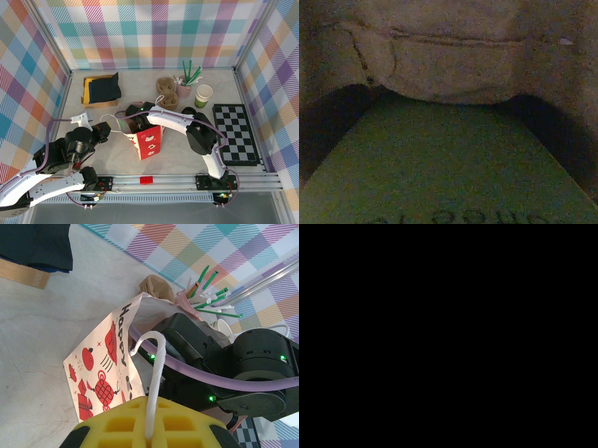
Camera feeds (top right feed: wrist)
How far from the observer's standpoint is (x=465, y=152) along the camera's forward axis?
0.242ft

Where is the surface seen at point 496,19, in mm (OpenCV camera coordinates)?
(11, -21, 87)

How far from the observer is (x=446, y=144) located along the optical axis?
7.7 centimetres

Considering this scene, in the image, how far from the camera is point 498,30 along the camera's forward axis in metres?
0.088

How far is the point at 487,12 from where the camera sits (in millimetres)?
86

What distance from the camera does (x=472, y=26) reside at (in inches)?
3.43

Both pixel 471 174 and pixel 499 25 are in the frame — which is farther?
pixel 499 25

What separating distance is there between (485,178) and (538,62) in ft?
0.127

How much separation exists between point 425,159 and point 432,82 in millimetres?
26

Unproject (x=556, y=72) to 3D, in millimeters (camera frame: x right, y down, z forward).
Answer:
(26, -10, 92)

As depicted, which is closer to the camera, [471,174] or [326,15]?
[471,174]

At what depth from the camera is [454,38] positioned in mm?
89

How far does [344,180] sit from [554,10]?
59mm

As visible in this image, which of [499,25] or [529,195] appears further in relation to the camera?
[499,25]

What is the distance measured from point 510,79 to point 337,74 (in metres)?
0.044

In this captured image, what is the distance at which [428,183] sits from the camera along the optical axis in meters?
0.064

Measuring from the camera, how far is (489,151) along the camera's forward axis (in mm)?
75

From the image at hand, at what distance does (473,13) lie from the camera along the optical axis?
8.6cm

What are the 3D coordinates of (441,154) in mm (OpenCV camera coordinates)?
(-1, 8, 73)

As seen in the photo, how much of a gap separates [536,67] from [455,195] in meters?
0.045

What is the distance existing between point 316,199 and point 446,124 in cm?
3.2
